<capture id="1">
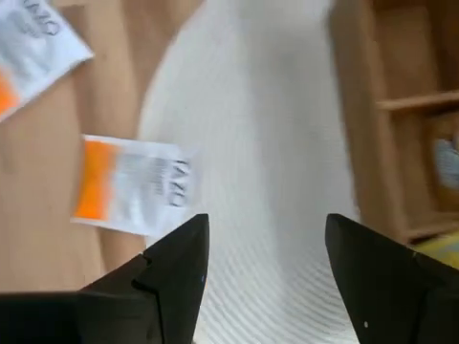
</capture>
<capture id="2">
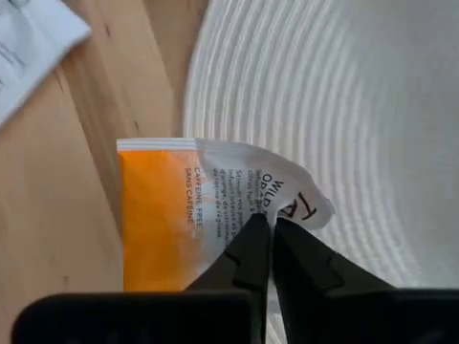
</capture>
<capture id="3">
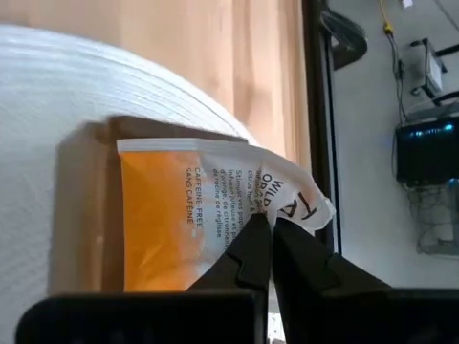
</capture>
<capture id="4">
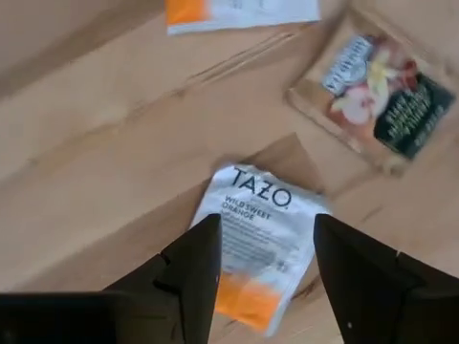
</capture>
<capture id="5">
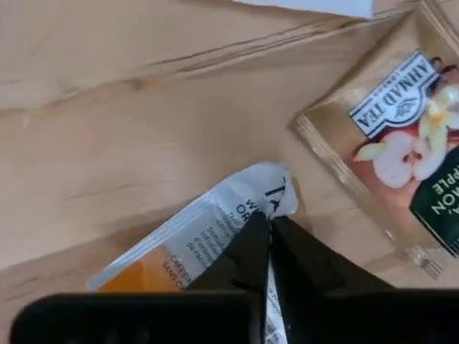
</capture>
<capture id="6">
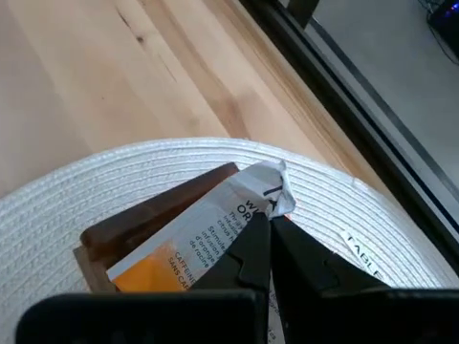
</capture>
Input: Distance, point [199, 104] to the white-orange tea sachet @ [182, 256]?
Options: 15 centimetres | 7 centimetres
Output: 15 centimetres
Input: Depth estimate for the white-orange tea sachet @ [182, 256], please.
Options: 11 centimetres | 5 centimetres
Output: 11 centimetres
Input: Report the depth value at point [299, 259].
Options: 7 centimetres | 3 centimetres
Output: 7 centimetres
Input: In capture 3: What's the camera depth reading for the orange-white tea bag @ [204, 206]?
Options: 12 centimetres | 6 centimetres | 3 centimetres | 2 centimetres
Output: 12 centimetres
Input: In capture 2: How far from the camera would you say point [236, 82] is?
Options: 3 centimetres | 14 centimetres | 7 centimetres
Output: 14 centimetres
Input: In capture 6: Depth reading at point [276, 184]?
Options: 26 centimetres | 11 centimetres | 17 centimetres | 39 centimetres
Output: 11 centimetres
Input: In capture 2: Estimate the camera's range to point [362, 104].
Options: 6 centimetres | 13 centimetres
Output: 13 centimetres
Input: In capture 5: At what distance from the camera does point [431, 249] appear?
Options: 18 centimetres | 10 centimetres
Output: 10 centimetres
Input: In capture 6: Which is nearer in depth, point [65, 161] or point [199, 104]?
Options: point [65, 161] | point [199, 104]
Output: point [65, 161]
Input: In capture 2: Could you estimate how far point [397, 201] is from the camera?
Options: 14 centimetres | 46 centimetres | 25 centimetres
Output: 14 centimetres
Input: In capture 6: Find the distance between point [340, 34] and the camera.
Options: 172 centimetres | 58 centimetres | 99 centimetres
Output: 172 centimetres
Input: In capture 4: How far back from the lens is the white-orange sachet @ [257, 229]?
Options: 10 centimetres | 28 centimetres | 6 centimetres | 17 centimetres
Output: 17 centimetres
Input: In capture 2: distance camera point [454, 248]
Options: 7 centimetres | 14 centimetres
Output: 14 centimetres
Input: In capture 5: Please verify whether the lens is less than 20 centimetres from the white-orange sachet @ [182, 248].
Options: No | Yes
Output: Yes
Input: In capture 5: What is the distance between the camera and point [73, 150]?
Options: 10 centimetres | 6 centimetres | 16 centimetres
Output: 10 centimetres
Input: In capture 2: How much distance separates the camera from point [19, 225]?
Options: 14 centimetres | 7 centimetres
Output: 14 centimetres
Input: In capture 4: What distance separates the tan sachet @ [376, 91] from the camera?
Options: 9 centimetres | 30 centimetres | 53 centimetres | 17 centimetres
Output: 17 centimetres
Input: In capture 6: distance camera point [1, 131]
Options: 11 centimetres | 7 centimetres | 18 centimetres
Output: 18 centimetres
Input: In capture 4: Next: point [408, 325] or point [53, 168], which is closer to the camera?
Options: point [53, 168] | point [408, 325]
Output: point [408, 325]
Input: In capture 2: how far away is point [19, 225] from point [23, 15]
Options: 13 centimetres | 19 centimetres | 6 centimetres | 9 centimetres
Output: 9 centimetres
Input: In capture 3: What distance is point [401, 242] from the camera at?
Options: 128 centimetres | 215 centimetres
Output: 215 centimetres
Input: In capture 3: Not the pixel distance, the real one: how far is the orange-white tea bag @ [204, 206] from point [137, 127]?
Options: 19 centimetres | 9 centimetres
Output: 9 centimetres
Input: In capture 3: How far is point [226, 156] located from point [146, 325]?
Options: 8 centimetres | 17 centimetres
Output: 8 centimetres
